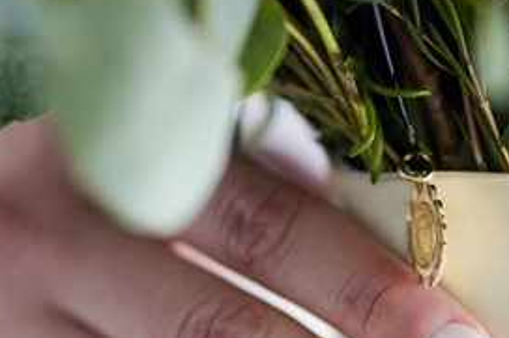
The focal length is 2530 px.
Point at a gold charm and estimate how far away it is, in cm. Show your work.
Location: (425, 223)
Endpoints: (418, 157), (431, 284)
Size in the image = √((431 − 418)² + (284 − 157)²) = 128 px
Actual size ≈ 2.2 cm
Depth = focal length × actual size ÷ size in the image = 2530 × 2.2 ÷ 128 = 43.5 cm
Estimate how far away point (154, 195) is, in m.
0.298
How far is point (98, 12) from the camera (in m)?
0.304
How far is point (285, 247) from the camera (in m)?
0.465
